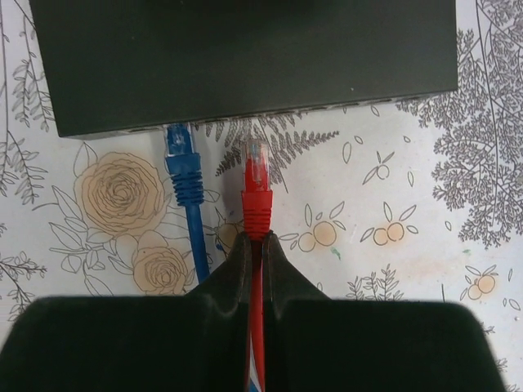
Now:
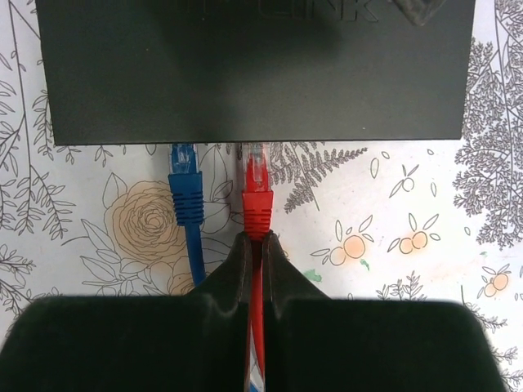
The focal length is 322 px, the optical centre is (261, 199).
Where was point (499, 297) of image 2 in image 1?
[485, 301]
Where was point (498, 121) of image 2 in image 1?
[481, 111]
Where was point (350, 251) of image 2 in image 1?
[321, 238]
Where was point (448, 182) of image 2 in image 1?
[426, 172]
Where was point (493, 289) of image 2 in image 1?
[478, 291]
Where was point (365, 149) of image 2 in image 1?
[337, 133]
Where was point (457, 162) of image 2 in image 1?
[436, 151]
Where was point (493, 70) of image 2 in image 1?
[475, 58]
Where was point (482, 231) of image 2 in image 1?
[465, 227]
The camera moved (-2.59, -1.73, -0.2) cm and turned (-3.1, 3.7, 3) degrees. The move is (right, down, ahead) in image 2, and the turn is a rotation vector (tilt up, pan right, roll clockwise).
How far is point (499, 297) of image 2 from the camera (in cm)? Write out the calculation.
Same point in image 1: (485, 301)
Lens distortion: small
Corrected for the turn = (485, 301) rotated by (3.1, -3.7, -3) degrees = (457, 268)
Parallax in x = 457 - 499 = -42 px
Pixels from centre = 457 - 261 = 196 px
Depth = (focal length · move right - pixels from centre · move ahead) / parallax = (322 · (-2.59) - 196 · (-0.2)) / (-42) = (-833.98 - (-39.2)) / (-42) = -794.78 / (-42) = 18.9 cm
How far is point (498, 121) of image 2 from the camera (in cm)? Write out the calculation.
Same point in image 1: (481, 111)
Lens distortion: small
Corrected for the turn = (481, 111) rotated by (3.1, -3.7, -3) degrees = (450, 85)
Parallax in x = 450 - 498 = -48 px
Pixels from centre = 450 - 261 = 189 px
Depth = (focal length · move right - pixels from centre · move ahead) / parallax = (322 · (-2.59) - 189 · (-0.2)) / (-48) = (-833.98 - (-37.8)) / (-48) = -796.18 / (-48) = 16.6 cm
